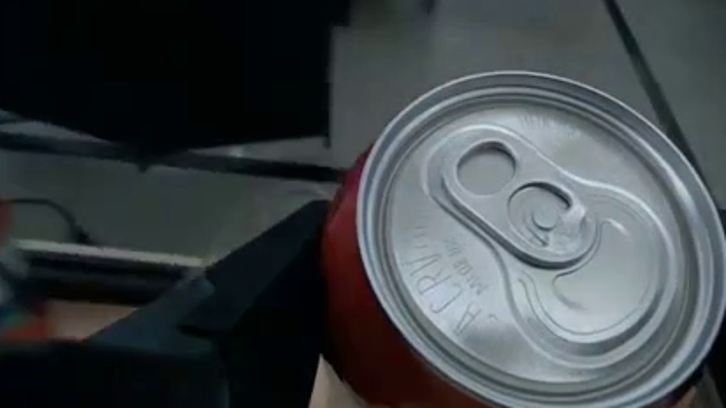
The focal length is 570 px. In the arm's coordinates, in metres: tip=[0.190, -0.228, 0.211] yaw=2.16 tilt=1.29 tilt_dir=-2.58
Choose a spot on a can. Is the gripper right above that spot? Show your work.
Can: at (524, 247)
Spot straight below the gripper: (501, 217)
Error right in the image ≈ 0.000 m
Error up in the image ≈ -0.022 m
Image right, in the arm's axes = (cos(yaw), sin(yaw)) = (cos(2.16), sin(2.16)) = (-0.556, 0.831)
Image up, in the arm's axes = (-sin(yaw), cos(yaw)) = (-0.831, -0.556)
Move = error right · image right + error up · image up = 0.000 · (-0.556, 0.831) + (-0.022) · (-0.831, -0.556) = (0.018, 0.012) m
New position = tip + move = (0.190, -0.228) + (0.018, 0.012) = (0.208, -0.216) m
Distance to move = √(0.018² + 0.012²) = 0.022 m
Lined up (within 0.02 m)? 0.022 ≥ 0.02, so no
